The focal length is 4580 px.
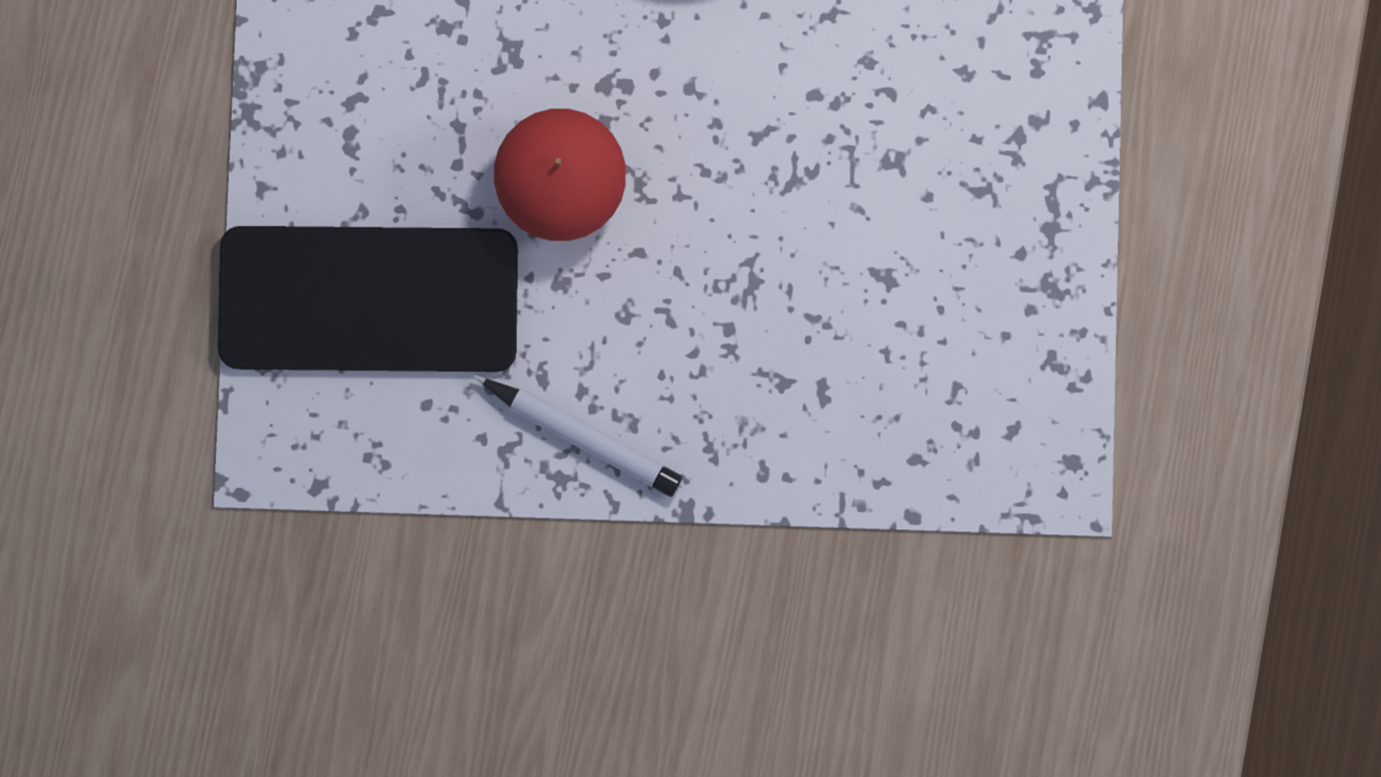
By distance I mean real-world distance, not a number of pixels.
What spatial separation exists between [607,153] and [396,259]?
0.122 meters

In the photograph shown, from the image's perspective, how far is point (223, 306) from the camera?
2.255 m

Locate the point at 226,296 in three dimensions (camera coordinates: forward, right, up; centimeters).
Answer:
(225.6, -22.8, 4.5)

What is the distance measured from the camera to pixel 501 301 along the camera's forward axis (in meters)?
2.256

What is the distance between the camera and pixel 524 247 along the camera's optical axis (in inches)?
89.30

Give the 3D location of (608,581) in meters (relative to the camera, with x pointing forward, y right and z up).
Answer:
(2.250, -0.040, -0.095)

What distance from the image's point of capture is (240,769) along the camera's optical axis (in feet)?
7.341

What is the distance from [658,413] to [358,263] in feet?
0.542

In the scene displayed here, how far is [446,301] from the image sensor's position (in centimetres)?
225.6

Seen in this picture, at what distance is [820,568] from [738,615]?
47 millimetres

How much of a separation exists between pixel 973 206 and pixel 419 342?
0.925ft

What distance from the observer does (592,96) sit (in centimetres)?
227.8

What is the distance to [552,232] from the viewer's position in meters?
2.227

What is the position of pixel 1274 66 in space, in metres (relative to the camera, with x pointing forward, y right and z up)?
(2.284, 0.291, 0.160)

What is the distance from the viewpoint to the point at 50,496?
225.4 cm

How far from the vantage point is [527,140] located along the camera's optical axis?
7.281 ft

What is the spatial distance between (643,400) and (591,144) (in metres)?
0.133

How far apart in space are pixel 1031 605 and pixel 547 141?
0.329 metres
